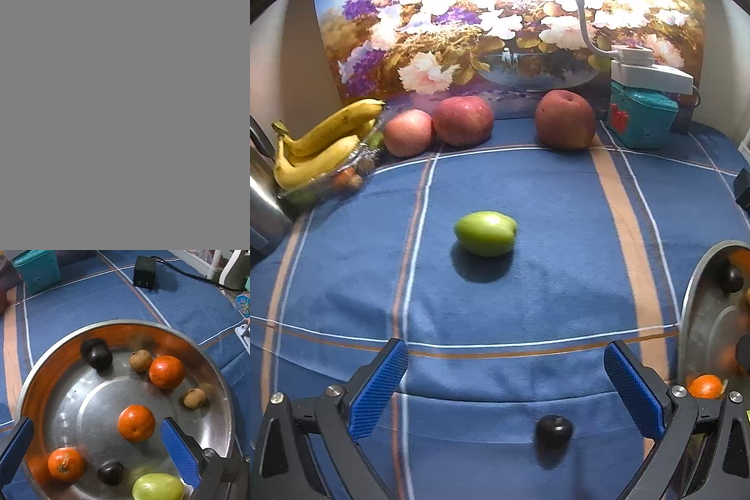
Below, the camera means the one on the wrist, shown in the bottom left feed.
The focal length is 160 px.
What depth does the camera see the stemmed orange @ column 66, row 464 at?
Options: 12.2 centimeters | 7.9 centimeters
12.2 centimeters
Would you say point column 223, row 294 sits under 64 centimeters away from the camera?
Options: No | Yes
Yes
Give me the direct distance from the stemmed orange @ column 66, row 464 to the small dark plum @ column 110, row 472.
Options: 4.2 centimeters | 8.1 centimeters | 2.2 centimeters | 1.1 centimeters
4.2 centimeters
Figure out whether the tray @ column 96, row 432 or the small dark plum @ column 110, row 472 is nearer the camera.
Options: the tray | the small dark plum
the small dark plum
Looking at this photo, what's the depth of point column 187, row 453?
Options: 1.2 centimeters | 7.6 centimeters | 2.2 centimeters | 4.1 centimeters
7.6 centimeters
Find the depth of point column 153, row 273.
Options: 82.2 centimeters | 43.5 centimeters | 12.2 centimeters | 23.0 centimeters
23.0 centimeters
